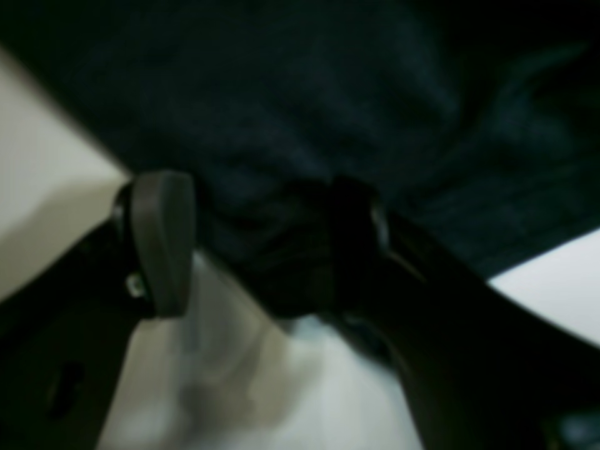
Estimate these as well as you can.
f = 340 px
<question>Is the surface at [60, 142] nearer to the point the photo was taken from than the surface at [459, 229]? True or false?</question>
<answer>true</answer>
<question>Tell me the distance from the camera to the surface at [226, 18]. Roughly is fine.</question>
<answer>0.12 m</answer>
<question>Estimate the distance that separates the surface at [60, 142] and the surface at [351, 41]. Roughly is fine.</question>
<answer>0.11 m</answer>
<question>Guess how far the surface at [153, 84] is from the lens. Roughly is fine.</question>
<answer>0.12 m</answer>
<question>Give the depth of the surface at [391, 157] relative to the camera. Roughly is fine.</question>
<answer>0.13 m</answer>
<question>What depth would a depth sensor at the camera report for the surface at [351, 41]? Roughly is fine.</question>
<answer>0.12 m</answer>
